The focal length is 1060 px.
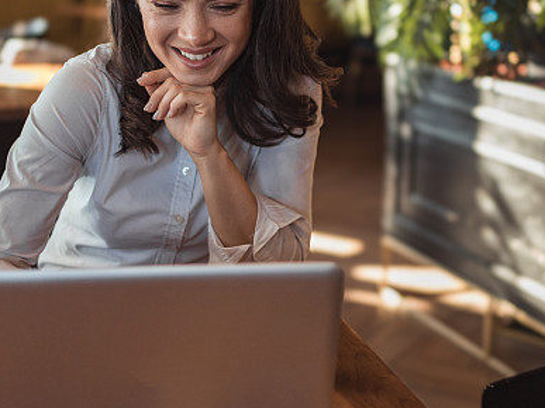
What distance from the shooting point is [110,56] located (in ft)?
5.12

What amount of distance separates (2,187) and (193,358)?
597 millimetres

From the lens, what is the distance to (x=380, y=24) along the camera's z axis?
3143 millimetres

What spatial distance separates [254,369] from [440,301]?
8.43ft

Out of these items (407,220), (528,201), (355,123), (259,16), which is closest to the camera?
(259,16)

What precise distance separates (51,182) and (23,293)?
0.58 metres

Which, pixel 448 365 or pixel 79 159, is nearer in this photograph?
pixel 79 159

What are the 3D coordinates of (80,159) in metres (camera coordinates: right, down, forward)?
(-0.28, -0.06, 1.54)

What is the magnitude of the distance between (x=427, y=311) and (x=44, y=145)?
213cm

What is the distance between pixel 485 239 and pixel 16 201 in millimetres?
1819

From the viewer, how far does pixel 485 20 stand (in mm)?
2852

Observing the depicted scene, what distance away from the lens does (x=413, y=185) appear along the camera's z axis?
3298 millimetres

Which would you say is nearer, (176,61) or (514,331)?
(176,61)

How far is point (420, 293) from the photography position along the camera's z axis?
3.56 metres

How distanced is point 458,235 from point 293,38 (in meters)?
1.72

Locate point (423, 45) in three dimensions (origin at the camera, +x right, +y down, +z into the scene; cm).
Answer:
(42, -44, 293)

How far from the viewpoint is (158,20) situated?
4.59 ft

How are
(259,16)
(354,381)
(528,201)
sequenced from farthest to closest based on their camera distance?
(528,201), (259,16), (354,381)

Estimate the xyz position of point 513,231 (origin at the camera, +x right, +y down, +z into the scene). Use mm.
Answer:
(656, 75, 2877)

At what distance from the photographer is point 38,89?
121 inches

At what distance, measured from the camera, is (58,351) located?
95 centimetres

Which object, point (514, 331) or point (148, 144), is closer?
point (148, 144)

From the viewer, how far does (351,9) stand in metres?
3.45
